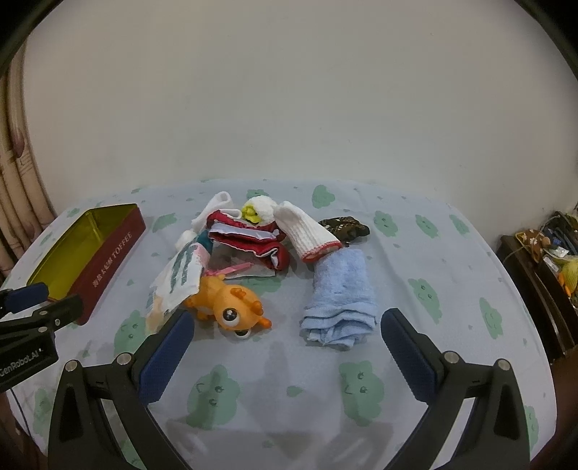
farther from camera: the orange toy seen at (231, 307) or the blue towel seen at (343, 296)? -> the blue towel
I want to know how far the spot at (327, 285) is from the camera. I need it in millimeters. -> 213 millimeters
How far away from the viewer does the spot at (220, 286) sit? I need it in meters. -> 0.192 meters
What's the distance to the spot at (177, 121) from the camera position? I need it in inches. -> 14.8 inches
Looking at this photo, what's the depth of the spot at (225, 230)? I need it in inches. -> 9.0 inches
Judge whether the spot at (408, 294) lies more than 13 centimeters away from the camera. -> yes
